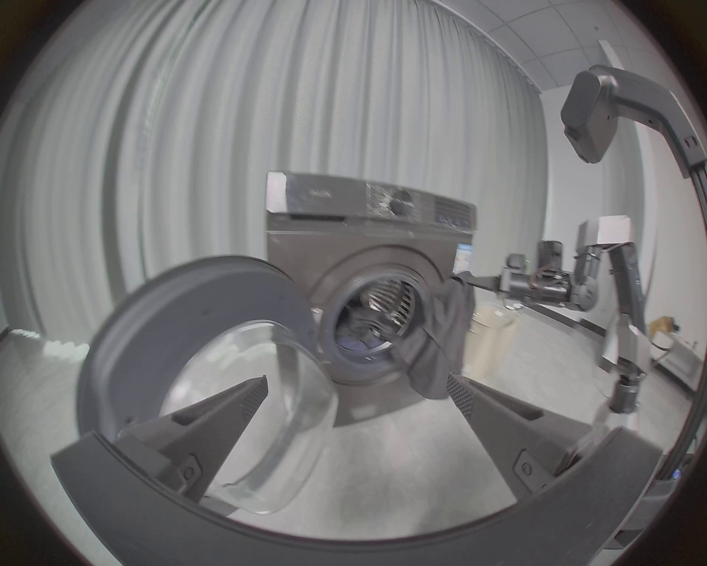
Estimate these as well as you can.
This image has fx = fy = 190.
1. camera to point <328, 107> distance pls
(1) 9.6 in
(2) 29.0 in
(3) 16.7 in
(2) 29.0 in
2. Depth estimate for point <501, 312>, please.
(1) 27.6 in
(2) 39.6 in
(2) 39.6 in
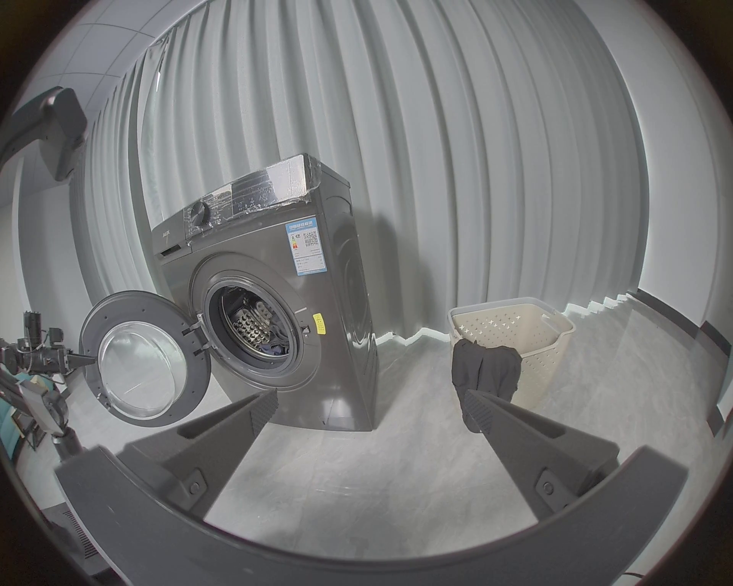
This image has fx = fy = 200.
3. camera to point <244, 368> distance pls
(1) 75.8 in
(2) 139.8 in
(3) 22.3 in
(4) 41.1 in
(3) 22.3 in
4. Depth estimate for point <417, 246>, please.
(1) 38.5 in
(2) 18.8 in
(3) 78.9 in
(1) 38.5 in
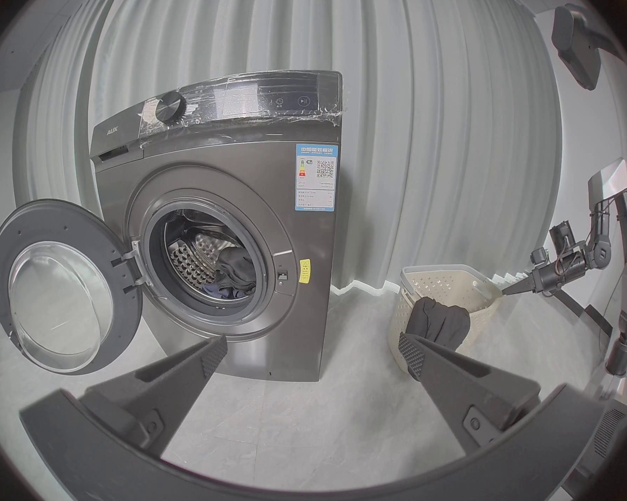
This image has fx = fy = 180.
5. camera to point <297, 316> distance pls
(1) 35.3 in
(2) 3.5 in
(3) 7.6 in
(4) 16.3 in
(4) 16.3 in
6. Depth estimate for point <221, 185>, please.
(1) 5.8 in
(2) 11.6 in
(2) 11.6 in
